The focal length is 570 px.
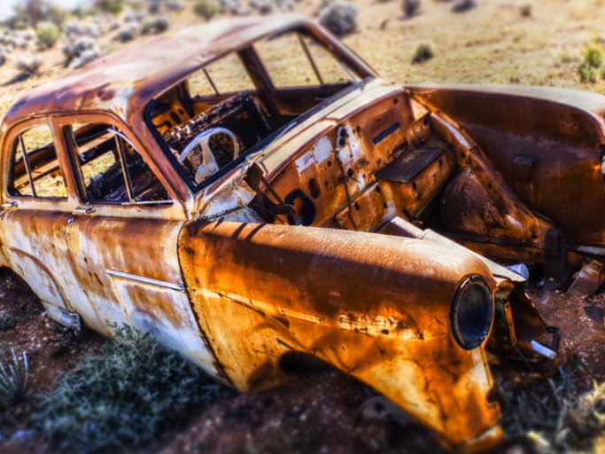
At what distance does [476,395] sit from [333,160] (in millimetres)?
1657

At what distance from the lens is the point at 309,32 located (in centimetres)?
416

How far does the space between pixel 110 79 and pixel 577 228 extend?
2.93m

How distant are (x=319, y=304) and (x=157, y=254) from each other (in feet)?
3.17

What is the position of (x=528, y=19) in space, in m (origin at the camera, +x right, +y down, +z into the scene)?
(5.38, -4.95, 13.37)

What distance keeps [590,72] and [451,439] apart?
280 inches

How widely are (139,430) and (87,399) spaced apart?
1.24 ft

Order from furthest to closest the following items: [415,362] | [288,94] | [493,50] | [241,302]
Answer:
[493,50]
[288,94]
[241,302]
[415,362]

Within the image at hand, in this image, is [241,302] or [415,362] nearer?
[415,362]

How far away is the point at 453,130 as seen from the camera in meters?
3.86

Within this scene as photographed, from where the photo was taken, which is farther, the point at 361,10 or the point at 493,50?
the point at 361,10

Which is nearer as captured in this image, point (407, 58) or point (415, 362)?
point (415, 362)

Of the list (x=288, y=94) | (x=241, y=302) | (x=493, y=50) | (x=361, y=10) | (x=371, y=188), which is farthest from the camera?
(x=361, y=10)

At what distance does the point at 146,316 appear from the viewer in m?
3.11

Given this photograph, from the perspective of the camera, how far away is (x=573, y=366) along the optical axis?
2.86 meters

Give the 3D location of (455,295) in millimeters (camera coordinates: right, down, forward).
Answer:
(578, 259, 2125)

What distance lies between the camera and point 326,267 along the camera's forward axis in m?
2.34

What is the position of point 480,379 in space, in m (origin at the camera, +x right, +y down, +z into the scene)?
(0.69, 0.60, 2.20)

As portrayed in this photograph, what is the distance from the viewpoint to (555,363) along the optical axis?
2856mm

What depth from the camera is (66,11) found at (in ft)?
77.4

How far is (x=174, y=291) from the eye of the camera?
285 cm

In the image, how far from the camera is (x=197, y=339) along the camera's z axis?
291 cm

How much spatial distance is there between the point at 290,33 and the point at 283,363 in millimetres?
2493
